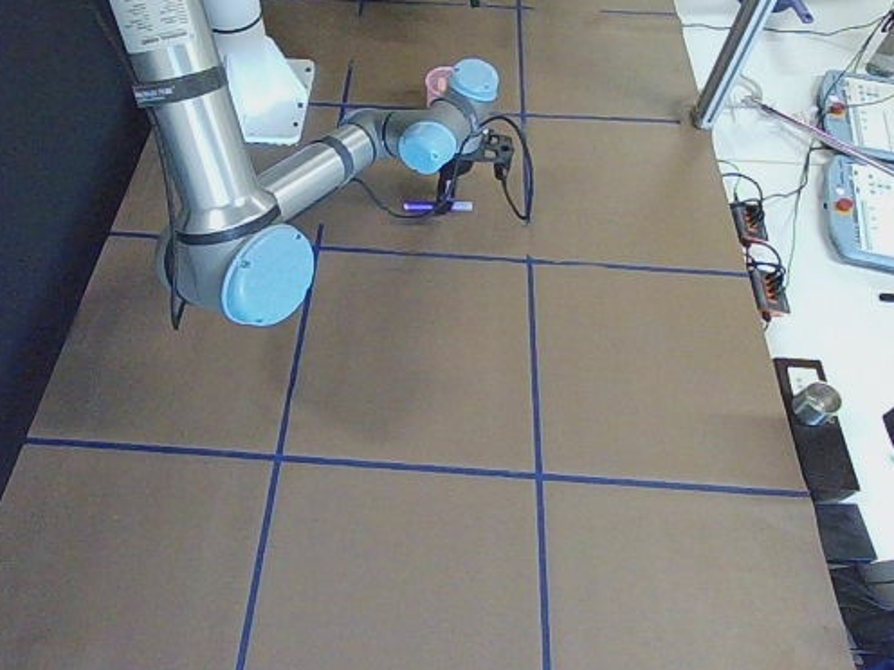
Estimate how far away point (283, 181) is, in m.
0.931
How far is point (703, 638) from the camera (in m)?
0.885
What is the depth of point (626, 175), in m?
1.370
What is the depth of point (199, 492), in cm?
99.3
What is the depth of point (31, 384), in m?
1.201
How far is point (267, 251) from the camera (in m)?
0.709
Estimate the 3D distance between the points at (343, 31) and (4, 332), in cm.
101.3
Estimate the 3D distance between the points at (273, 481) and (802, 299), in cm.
106.5
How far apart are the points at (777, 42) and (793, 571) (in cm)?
142.3
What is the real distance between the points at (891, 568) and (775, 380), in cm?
31.4
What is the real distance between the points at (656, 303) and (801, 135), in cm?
73.7
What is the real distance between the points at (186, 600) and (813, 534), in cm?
89.4
